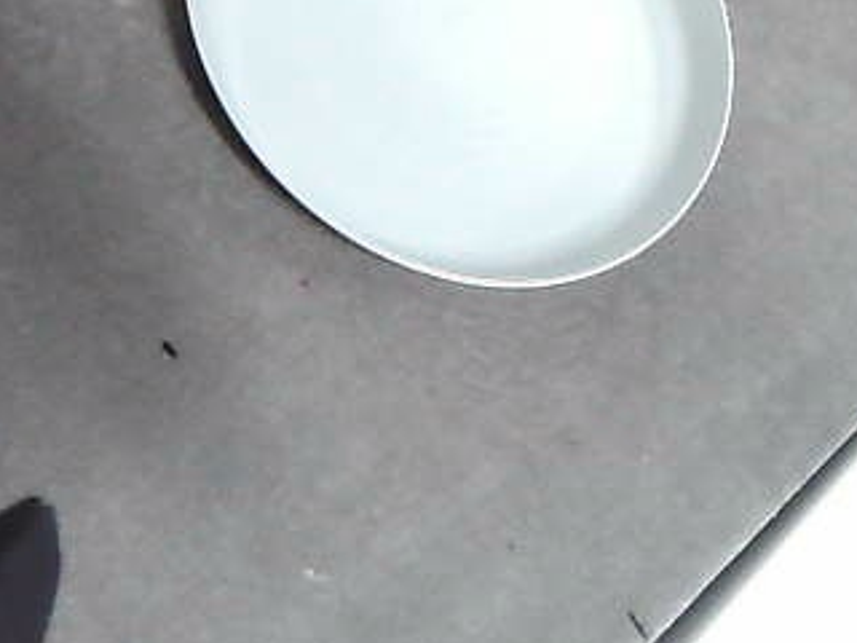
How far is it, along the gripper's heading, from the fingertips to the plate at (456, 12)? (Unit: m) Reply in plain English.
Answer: Around 0.295 m to go.
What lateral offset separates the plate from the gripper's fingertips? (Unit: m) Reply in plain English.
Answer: It's 0.010 m to the left.
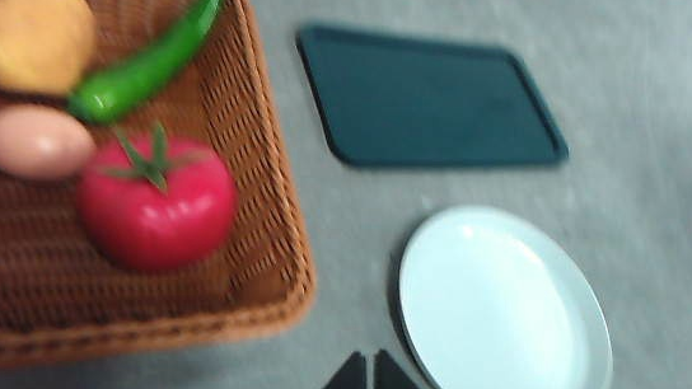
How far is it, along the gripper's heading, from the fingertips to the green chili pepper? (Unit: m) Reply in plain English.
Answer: Around 0.305 m to go.
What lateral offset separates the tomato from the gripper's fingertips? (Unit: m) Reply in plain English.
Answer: It's 0.111 m to the left.
